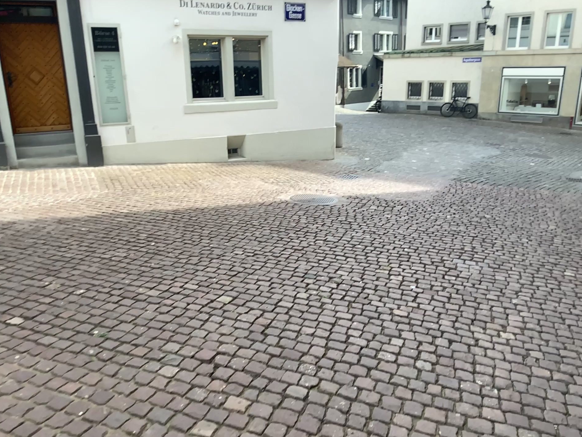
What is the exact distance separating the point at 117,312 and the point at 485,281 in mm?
2999

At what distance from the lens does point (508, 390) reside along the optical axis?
2.64 m

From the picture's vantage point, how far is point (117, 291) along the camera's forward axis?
3649 mm

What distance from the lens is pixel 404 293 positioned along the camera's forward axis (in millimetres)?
3881

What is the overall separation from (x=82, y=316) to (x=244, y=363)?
3.93 ft

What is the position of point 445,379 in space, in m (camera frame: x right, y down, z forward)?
(0.85, 0.88, 2.70)

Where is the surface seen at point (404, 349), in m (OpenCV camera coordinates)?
(0.69, 0.80, 3.00)

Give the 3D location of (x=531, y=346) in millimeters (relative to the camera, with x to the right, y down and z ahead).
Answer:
(1526, 814, 3122)

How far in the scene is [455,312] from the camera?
11.8 ft

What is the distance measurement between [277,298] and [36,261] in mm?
2186

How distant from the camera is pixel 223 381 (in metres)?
2.57

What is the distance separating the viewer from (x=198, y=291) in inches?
147

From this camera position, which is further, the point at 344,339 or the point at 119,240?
the point at 119,240

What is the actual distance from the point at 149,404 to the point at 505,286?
10.2 ft

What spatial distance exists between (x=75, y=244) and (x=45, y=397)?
263 cm

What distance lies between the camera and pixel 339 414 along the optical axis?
7.73ft

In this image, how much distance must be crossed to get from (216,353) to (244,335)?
0.28m

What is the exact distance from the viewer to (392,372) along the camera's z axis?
2737 millimetres

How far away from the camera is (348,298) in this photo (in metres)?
3.73
